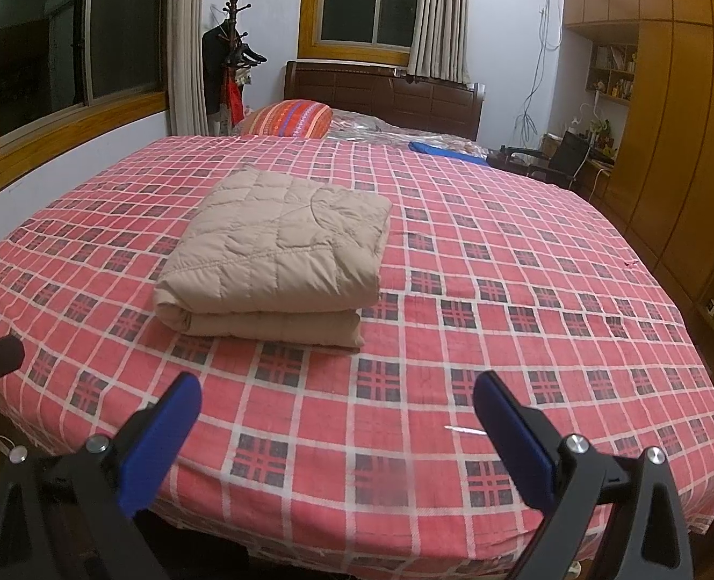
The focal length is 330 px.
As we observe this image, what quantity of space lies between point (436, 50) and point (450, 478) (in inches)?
110.35

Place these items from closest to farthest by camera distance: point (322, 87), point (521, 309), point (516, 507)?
point (516, 507)
point (521, 309)
point (322, 87)

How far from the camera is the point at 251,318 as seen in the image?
278 mm

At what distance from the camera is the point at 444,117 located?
2.400m

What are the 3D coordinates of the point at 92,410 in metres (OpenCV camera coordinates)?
(-0.231, 0.107, 0.209)

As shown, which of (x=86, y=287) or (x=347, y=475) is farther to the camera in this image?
(x=86, y=287)

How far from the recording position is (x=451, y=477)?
21.3cm

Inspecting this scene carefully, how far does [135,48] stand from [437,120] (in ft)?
7.428

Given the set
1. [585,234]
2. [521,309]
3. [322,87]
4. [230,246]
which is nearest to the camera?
[230,246]

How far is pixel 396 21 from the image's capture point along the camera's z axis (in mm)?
2070

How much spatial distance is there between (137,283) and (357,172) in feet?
1.706

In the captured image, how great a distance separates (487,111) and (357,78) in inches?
44.10

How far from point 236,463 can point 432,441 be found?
151 mm

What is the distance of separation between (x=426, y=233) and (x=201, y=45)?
2.082 m

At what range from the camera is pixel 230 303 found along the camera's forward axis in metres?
0.258

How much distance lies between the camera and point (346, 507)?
19.2cm

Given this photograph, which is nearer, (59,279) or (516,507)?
(516,507)

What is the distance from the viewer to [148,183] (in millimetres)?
613

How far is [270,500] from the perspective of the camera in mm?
191

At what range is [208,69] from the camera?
5.778ft

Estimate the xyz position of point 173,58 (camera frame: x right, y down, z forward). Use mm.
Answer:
(-1074, -1395, 1395)

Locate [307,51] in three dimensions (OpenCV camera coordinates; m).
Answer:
(-0.399, -2.049, 2.297)

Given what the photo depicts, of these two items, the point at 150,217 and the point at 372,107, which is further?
the point at 372,107
